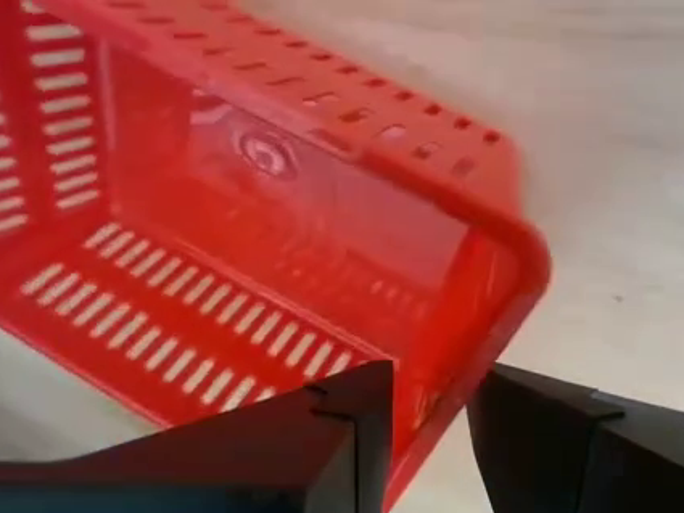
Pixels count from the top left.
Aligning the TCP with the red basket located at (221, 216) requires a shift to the left.
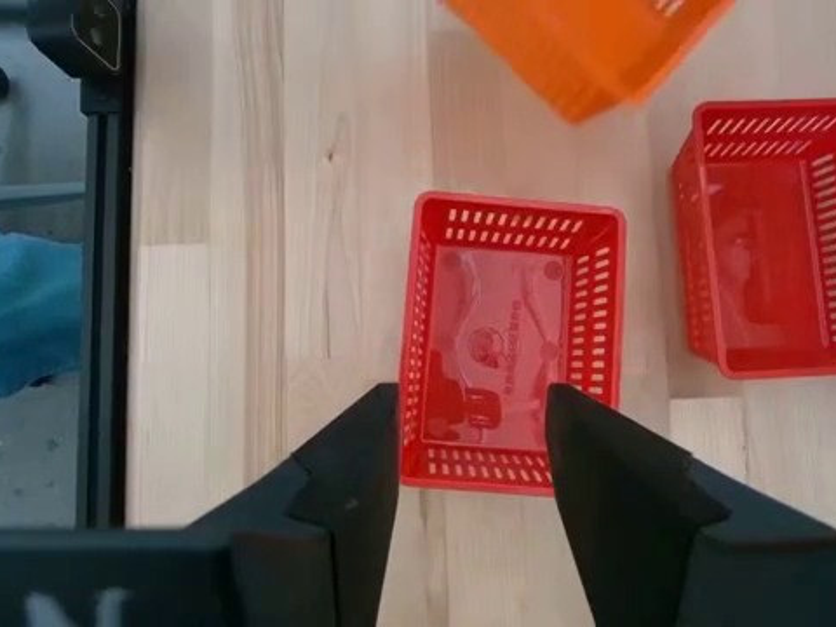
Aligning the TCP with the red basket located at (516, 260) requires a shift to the right.
